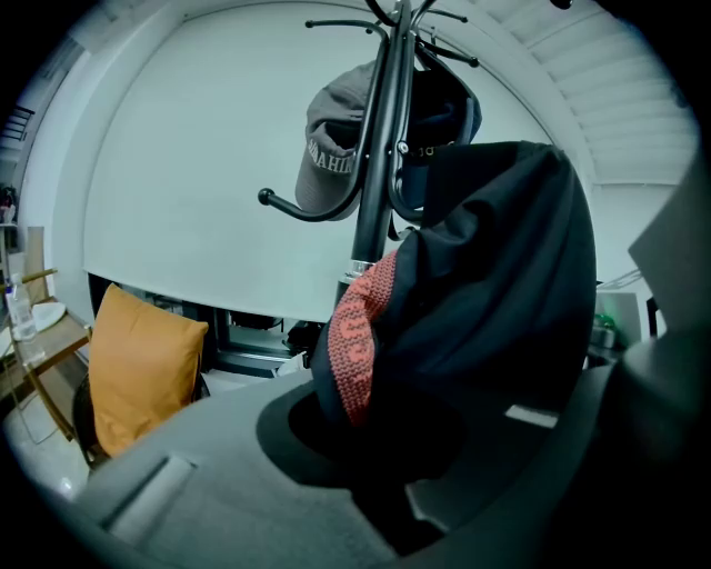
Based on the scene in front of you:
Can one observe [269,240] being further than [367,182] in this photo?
Yes

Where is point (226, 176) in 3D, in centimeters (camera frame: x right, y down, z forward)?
(-40.7, -33.4, 39.5)

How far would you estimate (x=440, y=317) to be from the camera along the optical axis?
94 millimetres

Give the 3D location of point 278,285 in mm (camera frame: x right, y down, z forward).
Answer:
(-243, 8, 499)

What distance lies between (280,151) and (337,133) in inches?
15.95

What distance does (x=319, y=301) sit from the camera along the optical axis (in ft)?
1.77

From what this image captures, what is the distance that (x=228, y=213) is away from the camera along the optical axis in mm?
422

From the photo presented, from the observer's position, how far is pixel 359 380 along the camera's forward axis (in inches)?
2.98

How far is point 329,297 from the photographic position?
544 millimetres

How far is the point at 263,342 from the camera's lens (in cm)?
82.6

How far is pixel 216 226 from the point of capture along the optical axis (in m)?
0.42

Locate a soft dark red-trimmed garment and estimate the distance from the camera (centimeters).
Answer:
[494, 299], 8.7 centimeters

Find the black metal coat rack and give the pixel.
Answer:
(376, 156)

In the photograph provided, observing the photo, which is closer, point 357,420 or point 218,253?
point 357,420

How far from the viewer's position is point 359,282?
95mm

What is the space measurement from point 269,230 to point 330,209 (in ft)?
1.28

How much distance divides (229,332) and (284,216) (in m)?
0.73

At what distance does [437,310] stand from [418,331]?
17 mm

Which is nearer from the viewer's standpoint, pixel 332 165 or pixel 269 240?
pixel 332 165
